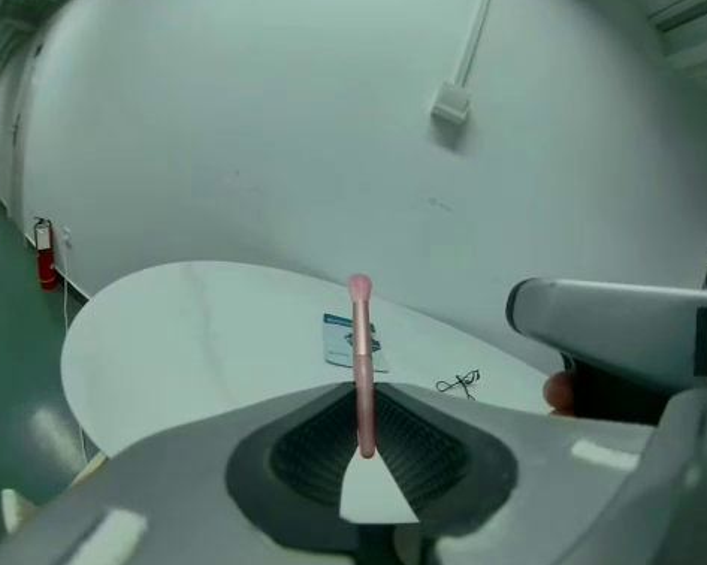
Input: how far is it point (274, 387) to point (292, 372)
I need it in centimeters.
Output: 3.8cm
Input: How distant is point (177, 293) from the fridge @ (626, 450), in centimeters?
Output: not found
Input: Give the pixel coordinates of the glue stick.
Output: not found
